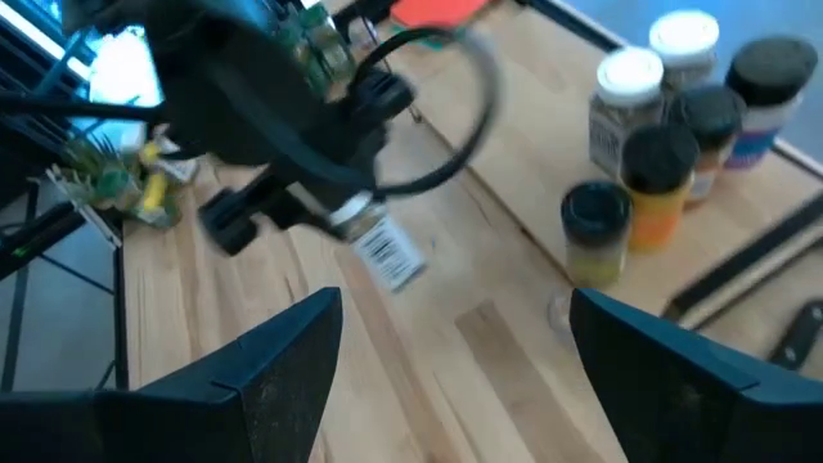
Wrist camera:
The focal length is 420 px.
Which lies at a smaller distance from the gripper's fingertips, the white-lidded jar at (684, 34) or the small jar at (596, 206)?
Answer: the small jar
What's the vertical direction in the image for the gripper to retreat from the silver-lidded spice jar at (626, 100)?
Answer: down
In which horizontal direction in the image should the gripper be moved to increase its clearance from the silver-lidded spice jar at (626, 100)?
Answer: left
